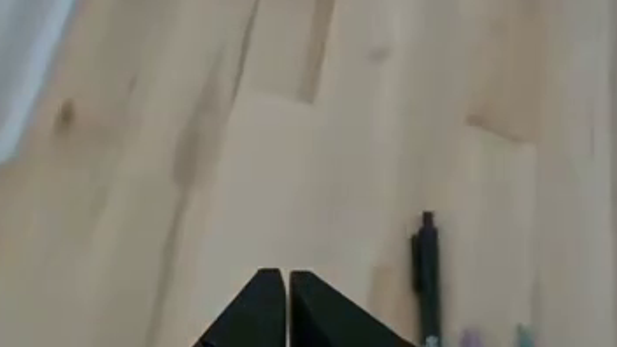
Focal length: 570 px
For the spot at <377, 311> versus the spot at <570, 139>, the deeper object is the spot at <570, 139>.
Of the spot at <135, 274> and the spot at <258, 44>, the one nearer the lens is the spot at <135, 274>.
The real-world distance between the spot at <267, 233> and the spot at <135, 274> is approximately 69 millimetres.
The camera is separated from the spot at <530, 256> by 323 millimetres.
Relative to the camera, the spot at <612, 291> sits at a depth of 327 millimetres.
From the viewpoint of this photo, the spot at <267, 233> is 290 millimetres away.
